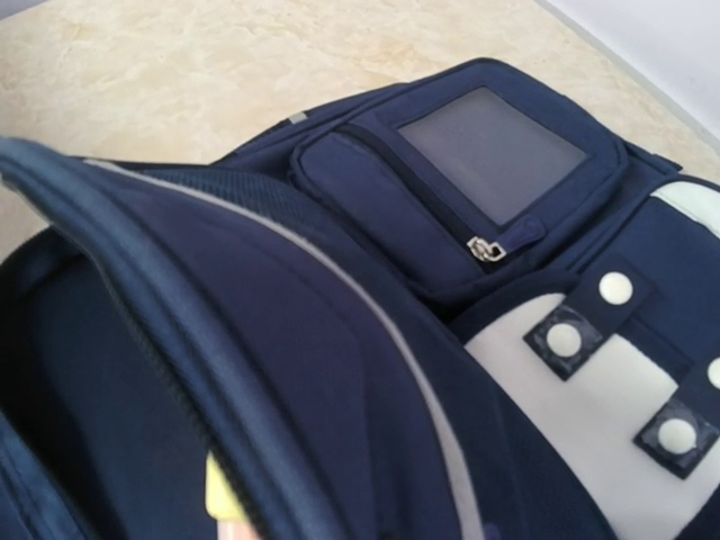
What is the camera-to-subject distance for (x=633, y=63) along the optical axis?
17.72 inches

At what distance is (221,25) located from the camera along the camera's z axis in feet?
1.635

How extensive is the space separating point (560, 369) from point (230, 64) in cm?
37.5

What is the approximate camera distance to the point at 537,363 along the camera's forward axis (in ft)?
0.720

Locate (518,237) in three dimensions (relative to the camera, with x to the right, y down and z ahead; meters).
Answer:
(0.076, -0.015, 0.262)

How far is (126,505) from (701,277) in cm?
25.2

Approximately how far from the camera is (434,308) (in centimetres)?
24.3

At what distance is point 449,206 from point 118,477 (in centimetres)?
18.5

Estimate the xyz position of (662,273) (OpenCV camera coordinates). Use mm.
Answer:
(138, 2, 238)

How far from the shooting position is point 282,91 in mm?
438

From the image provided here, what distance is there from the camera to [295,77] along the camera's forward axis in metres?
0.448

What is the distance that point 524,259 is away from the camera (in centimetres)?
25.6

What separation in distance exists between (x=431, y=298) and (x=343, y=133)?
0.326 feet

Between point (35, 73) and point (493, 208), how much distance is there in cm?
44.9

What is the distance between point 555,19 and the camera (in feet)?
1.587

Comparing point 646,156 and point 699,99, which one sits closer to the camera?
point 646,156

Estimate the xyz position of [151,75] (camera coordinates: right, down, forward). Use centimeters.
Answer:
(-17.4, -16.7, 46.2)

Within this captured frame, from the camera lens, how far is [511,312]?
0.233 m

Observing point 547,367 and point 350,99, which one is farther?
point 350,99

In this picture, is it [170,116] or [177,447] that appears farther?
[170,116]

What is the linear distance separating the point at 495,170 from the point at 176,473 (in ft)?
0.683

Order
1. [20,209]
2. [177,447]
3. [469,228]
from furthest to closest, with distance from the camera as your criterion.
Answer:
[20,209], [469,228], [177,447]

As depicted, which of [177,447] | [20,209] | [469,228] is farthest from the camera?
[20,209]
